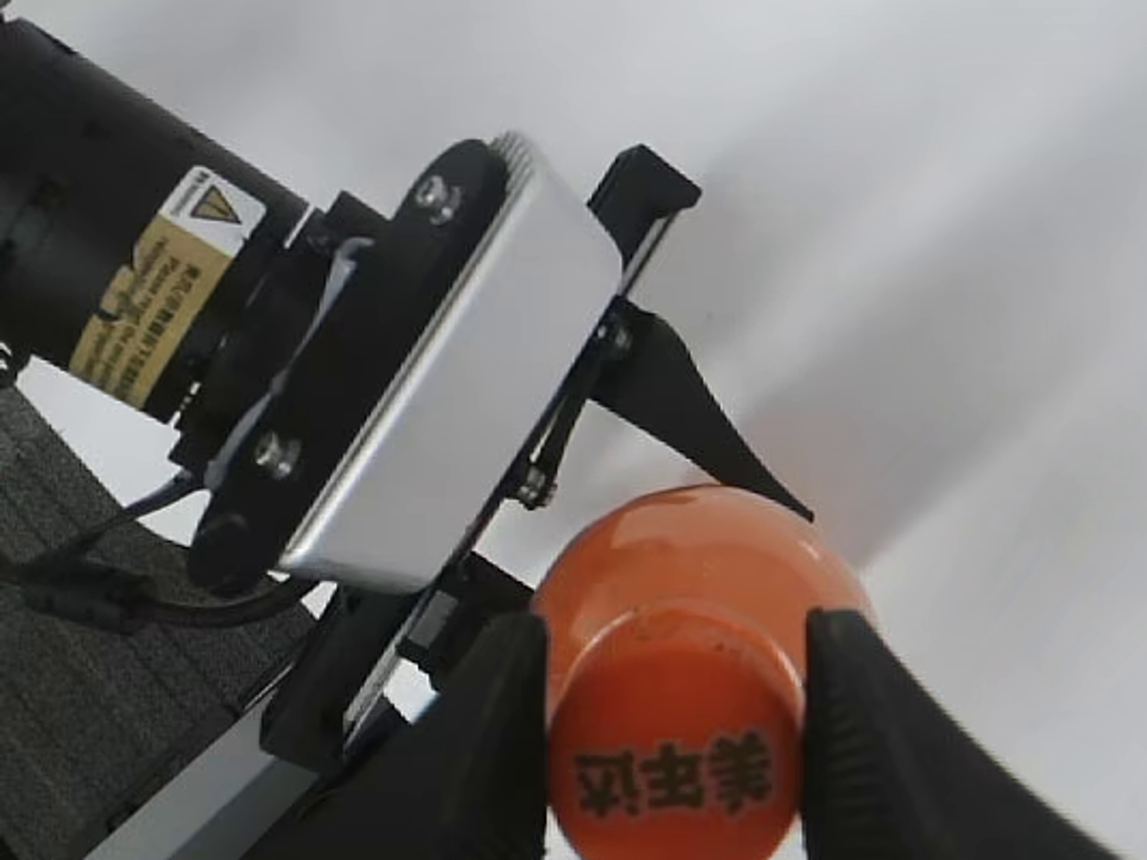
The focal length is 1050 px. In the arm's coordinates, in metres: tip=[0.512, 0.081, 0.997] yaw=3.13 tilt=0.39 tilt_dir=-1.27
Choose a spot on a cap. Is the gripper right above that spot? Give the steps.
Cap: at (676, 801)
Spot straight below the gripper: (681, 695)
Error right in the picture: about 0.000 m
Error up in the picture: about -0.009 m
Picture right, in the arm's axes = (cos(yaw), sin(yaw)) = (cos(3.13), sin(3.13)) = (-1.000, 0.012)
Picture up, in the arm's axes = (-sin(yaw), cos(yaw)) = (-0.012, -1.000)
Move = error right * picture right + error up * picture up = 0.000 * (-1.000, 0.012) + (-0.009) * (-0.012, -1.000) = (0.000, 0.009) m
Target = tip + move = (0.512, 0.081) + (0.000, 0.009) = (0.512, 0.090) m
Length of the move = sqrt(0.000^2 + 0.009^2) = 0.009 m
Lined up (within 0.02 m)? 0.009 < 0.02, so yes
